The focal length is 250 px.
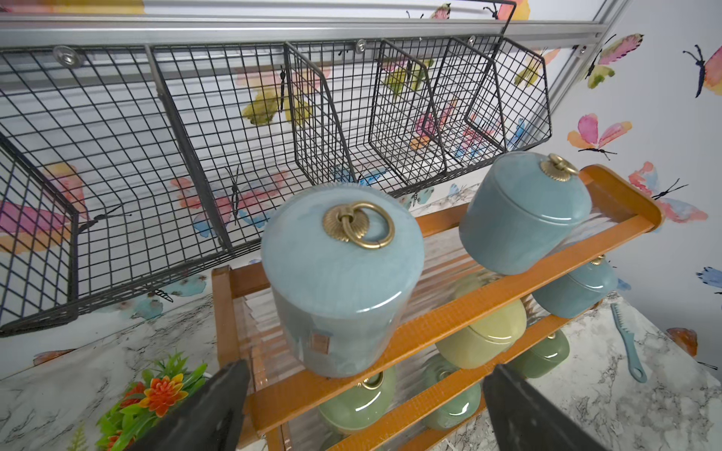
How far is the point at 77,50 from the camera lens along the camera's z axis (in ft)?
0.578

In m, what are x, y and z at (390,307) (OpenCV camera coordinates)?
(0.012, 0.033, 0.114)

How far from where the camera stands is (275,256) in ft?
0.362

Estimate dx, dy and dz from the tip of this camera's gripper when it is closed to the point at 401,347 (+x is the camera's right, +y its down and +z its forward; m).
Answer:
(0.026, 0.028, 0.084)

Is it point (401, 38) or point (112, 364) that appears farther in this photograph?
point (112, 364)

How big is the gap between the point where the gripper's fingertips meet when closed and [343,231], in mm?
54

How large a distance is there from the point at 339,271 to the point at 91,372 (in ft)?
1.698

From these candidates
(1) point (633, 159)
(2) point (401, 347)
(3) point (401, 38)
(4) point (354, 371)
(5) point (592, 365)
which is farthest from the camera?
(1) point (633, 159)

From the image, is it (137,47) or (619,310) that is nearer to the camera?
(137,47)

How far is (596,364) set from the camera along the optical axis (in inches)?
19.88

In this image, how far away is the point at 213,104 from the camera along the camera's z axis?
258 millimetres

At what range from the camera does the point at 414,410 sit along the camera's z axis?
27.4cm

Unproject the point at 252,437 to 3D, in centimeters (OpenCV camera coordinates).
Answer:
(-6.1, 10.6, 13.7)

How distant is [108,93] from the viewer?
20.4 cm

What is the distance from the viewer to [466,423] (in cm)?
41.1

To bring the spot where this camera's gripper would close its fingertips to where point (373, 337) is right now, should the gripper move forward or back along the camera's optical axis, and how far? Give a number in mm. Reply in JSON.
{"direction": "forward", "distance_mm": 33}

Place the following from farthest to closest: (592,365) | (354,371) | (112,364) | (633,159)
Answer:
1. (633,159)
2. (592,365)
3. (112,364)
4. (354,371)

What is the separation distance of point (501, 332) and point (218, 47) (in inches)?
14.08

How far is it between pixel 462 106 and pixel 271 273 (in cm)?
52.0

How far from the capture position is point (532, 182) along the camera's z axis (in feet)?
0.617

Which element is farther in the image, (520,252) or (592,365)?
(592,365)

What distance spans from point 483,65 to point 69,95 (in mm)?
512

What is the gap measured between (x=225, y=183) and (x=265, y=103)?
0.116 metres

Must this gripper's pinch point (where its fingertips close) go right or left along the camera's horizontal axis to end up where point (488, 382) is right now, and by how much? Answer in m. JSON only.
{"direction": "right", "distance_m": 0.046}

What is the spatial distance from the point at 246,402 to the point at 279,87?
28.1 cm

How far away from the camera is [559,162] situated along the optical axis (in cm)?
18.7

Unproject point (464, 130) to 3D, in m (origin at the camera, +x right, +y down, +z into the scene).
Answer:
(0.214, -0.198, 0.543)
